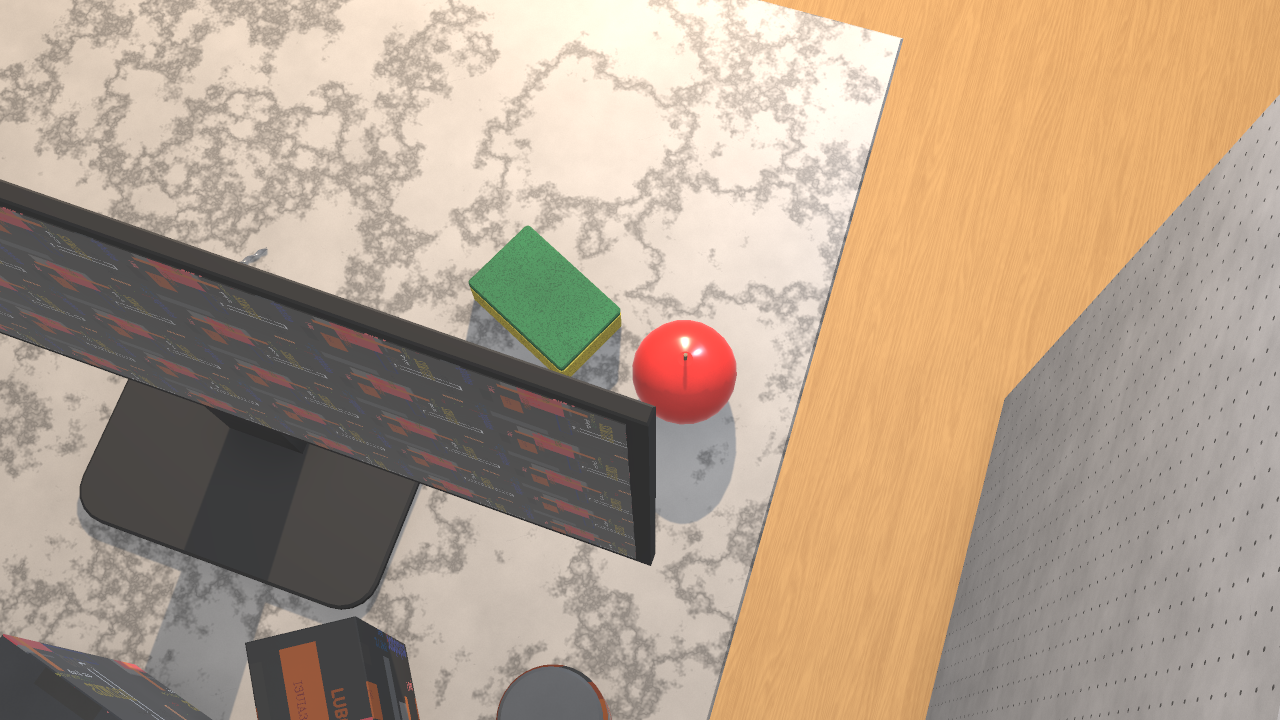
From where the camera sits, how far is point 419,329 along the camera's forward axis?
1.788 feet

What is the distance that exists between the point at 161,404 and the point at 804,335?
45.3cm

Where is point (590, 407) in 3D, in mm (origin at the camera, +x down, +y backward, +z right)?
(17, -539, -18)

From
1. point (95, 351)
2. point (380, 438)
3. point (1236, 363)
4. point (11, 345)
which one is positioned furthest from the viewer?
point (11, 345)

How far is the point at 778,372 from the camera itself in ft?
3.460

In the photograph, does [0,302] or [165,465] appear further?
[165,465]

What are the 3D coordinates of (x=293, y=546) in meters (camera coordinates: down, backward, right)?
(0.126, -1.014, -0.235)

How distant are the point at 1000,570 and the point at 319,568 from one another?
2.763 feet

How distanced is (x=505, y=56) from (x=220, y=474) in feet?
1.221

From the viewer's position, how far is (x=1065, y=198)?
197.7cm

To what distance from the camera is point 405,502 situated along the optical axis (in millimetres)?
1022

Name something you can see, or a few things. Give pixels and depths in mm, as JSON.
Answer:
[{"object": "sponge", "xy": [545, 302], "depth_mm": 1033}]

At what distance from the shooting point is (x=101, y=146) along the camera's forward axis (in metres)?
1.107

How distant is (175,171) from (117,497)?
0.807 feet

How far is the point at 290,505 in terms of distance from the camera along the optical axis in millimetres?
1022

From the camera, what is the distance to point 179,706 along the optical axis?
3.131ft

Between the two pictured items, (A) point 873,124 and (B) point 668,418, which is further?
(A) point 873,124

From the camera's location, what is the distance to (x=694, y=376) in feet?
3.241
